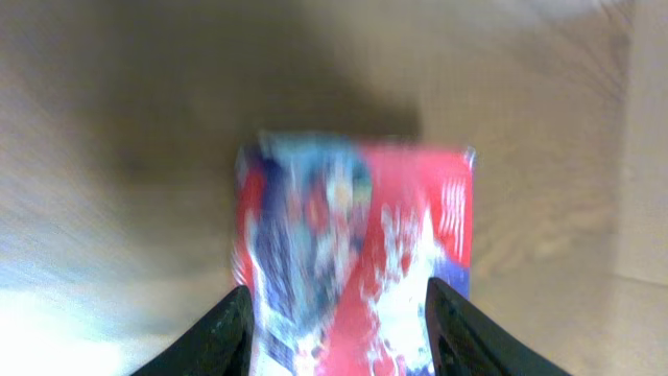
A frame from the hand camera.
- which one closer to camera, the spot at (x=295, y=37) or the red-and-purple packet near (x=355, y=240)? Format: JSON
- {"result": "red-and-purple packet near (x=355, y=240)"}
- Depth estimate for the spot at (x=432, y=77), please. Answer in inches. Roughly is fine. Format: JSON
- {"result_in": 10}
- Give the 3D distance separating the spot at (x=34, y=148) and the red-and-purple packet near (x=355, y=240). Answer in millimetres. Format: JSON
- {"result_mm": 129}
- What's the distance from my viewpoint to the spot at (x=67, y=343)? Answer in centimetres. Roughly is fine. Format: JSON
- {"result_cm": 14}
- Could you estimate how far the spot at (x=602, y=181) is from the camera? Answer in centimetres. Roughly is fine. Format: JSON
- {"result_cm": 46}
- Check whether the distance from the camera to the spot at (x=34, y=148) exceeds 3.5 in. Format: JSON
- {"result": true}
